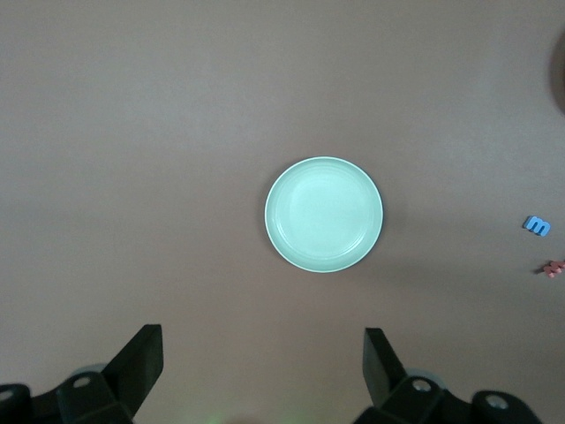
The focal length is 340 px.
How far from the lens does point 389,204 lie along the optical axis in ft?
1.963

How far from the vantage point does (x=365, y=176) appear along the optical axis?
1.857 ft

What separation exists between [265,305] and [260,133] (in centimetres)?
31.3

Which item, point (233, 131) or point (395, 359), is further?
point (233, 131)

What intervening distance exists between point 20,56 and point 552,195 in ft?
3.108

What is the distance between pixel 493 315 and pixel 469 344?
0.069 m

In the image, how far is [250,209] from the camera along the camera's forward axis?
2.012ft

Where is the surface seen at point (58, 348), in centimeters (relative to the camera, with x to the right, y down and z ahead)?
(-45.5, 26.7, 68.1)

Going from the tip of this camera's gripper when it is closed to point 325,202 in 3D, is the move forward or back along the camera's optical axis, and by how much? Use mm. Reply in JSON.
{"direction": "forward", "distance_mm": 436}

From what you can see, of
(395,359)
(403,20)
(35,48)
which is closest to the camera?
(395,359)

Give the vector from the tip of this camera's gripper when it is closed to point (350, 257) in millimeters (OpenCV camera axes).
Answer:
(124, 11, 435)

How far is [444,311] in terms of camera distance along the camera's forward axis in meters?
0.625

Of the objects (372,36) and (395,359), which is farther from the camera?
(372,36)

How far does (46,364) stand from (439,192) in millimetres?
832

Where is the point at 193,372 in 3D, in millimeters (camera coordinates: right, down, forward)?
(-181, 310, 674)

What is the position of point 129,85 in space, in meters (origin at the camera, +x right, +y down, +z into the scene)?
(-0.270, -0.226, 0.588)

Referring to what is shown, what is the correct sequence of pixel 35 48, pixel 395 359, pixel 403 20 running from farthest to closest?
pixel 35 48, pixel 403 20, pixel 395 359

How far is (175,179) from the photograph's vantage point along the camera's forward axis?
2.006 ft

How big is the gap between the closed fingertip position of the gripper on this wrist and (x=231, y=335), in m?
0.528

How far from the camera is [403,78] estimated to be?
0.563 meters

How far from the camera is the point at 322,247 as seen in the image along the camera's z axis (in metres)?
0.612

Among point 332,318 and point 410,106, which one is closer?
point 410,106

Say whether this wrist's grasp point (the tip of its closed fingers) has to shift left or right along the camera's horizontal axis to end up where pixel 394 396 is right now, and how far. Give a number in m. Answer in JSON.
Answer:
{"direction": "right", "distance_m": 0.043}

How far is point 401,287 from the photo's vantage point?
622mm

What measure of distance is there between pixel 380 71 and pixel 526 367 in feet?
1.978

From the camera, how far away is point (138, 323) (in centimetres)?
66.2

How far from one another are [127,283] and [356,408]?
506 millimetres
